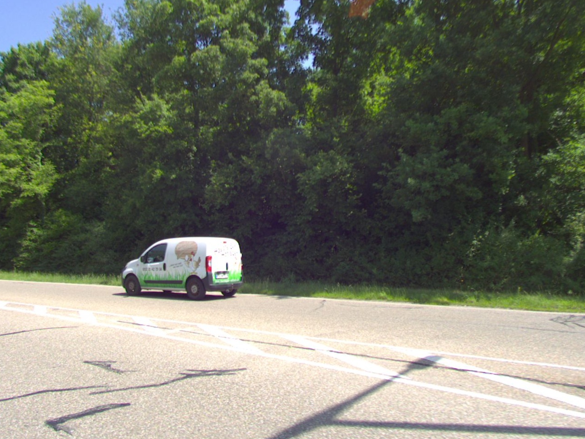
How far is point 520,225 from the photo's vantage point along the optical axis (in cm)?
1691

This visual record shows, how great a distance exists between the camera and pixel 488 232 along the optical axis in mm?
15359

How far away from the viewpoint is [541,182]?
1728 centimetres

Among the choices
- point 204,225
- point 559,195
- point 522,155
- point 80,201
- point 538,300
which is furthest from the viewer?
point 80,201

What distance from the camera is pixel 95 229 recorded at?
83.8ft

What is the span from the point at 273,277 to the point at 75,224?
19.0 metres

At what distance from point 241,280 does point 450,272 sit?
785cm

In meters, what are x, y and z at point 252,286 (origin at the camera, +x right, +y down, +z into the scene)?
(-1.01, 1.63, 11.44)

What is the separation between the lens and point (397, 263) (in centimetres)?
1582

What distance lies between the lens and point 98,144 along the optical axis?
3385 centimetres

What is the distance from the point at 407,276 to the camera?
52.3 ft

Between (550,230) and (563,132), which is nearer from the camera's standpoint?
(550,230)

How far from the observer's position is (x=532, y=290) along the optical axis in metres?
14.2

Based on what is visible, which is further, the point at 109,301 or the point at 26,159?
the point at 26,159

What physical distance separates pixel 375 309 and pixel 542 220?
10067 mm

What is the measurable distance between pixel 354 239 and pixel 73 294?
10.7 m

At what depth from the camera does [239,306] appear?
1103 cm

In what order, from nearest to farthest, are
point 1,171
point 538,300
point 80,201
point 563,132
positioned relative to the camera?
point 538,300
point 563,132
point 1,171
point 80,201

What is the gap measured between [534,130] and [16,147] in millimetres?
27467

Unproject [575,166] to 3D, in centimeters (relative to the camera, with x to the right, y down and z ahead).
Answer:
(965, -176, 1695)

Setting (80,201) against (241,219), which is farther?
(80,201)

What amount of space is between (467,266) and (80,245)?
20.3m

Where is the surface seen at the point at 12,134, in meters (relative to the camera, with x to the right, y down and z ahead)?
(-16.81, -4.96, 26.26)
